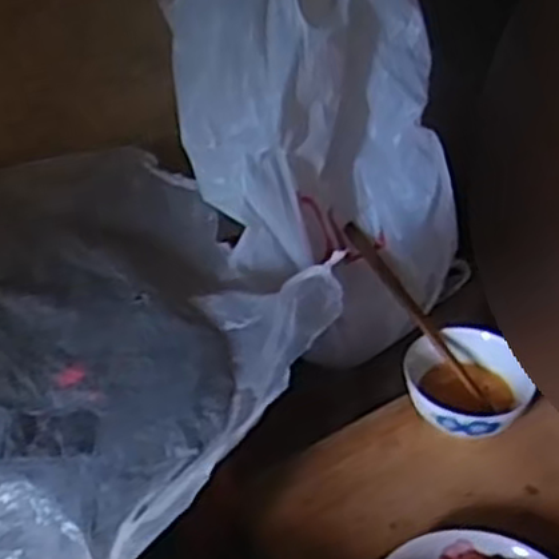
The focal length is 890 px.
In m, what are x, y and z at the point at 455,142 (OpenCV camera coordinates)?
(0.253, -0.197, 1.273)

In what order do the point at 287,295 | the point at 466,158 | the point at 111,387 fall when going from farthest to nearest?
1. the point at 466,158
2. the point at 287,295
3. the point at 111,387

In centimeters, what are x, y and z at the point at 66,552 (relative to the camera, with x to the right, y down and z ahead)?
(-14.1, 18.0, 60.8)

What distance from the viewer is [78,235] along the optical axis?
0.841 meters

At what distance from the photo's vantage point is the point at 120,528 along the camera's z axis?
2.023ft

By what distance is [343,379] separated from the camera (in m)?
0.993

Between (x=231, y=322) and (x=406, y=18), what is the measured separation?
1.346 ft

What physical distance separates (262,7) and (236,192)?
17.6 cm

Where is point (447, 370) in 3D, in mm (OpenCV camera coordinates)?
(174, 93, 936)

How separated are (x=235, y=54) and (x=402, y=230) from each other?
300 millimetres

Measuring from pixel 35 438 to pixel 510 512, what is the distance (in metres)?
0.459

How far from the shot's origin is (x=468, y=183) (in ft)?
4.155

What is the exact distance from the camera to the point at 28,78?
2.808 feet

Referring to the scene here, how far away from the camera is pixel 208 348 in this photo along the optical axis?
74.2 cm

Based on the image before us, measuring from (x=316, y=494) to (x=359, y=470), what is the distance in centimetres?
5.7

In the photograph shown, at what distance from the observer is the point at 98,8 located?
0.870 meters

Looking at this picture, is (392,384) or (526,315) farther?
(526,315)

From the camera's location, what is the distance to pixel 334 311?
724mm

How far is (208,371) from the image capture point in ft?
2.340

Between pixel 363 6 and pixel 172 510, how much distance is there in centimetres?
56.7

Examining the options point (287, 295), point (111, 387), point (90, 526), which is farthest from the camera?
point (287, 295)

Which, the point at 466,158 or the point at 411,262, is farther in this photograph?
the point at 466,158

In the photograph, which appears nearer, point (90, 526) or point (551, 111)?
point (90, 526)
